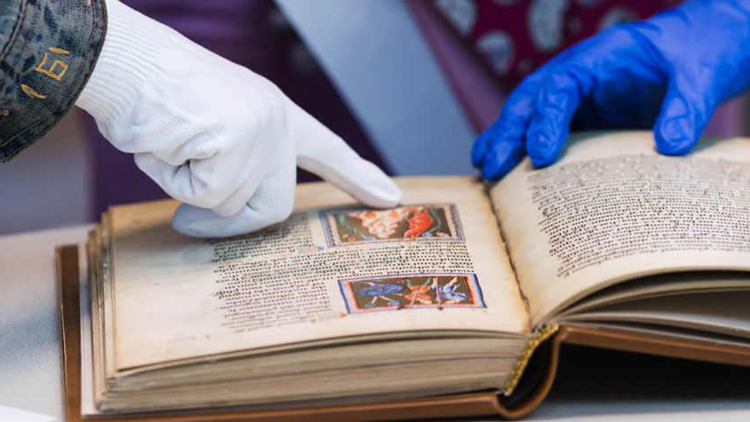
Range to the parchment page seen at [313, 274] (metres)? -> 0.710
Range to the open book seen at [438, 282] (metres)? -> 0.699
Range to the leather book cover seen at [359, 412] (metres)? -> 0.655
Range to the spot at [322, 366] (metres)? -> 0.650
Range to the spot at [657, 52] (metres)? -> 0.937
